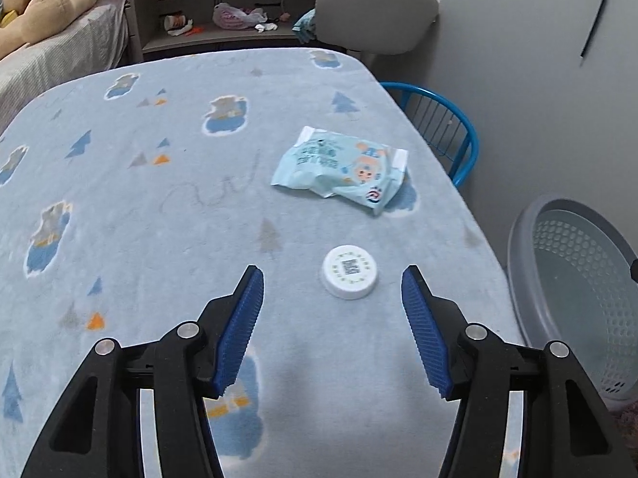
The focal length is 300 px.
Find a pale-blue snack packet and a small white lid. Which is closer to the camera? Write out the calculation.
Pale-blue snack packet: at (326, 162), depth ≈ 24.3 cm
Small white lid: at (350, 271), depth ≈ 19.9 cm
Compare the depths: 19.9 < 24.3
Closer: small white lid
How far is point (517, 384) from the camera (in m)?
0.061
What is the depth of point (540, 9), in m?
0.392
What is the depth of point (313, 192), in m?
0.258
